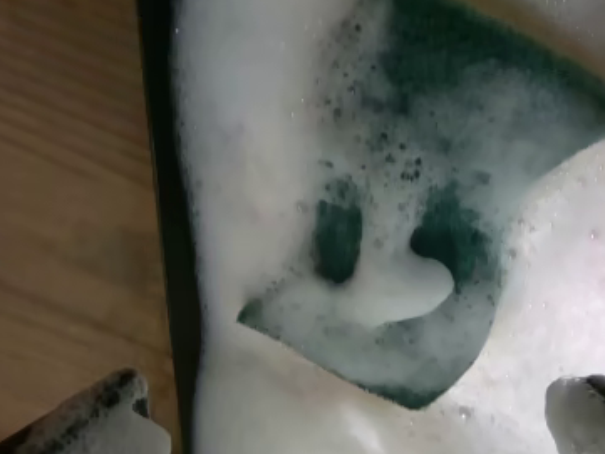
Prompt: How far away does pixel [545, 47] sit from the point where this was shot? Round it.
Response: Approximately 12 cm

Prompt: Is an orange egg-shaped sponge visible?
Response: No

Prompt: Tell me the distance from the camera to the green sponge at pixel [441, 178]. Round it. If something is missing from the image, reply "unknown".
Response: Approximately 14 cm

